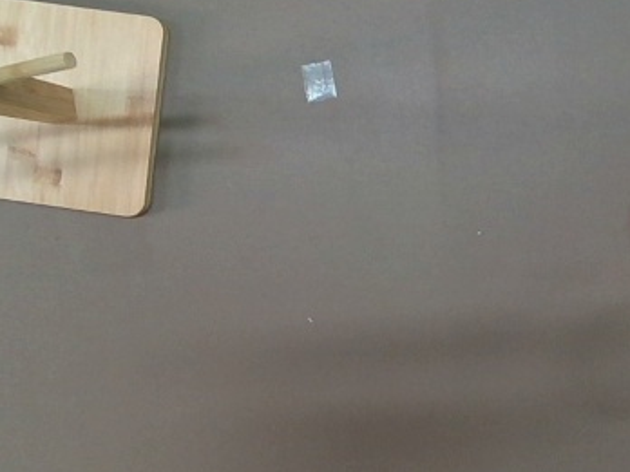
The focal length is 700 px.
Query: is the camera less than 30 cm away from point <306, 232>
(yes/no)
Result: No.
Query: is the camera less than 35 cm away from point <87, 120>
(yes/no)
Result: No.
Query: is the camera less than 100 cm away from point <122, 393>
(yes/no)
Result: Yes.
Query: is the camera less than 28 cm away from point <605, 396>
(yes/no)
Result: No.
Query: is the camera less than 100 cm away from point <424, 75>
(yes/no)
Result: Yes.
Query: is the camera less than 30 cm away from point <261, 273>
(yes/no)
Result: No.
